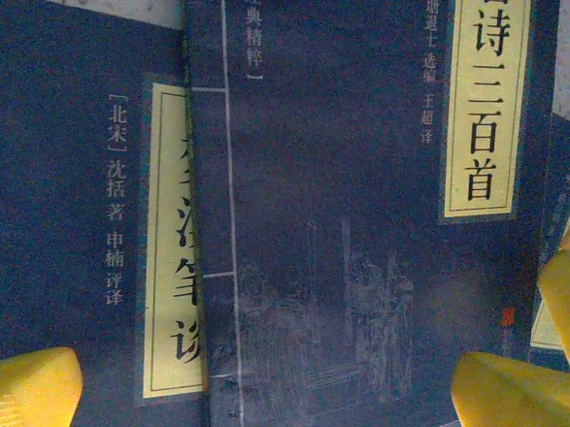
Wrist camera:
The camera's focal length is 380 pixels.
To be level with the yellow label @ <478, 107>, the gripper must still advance 67 mm.
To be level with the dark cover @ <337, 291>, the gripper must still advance 30 mm.
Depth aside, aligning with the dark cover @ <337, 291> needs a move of 23 mm to the right and 2 mm up.
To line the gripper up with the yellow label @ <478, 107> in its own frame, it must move 53 mm up.
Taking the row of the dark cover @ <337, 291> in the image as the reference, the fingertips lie below it.
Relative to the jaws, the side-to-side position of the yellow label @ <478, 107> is 72 mm to the right.
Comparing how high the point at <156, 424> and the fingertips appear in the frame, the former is lower.
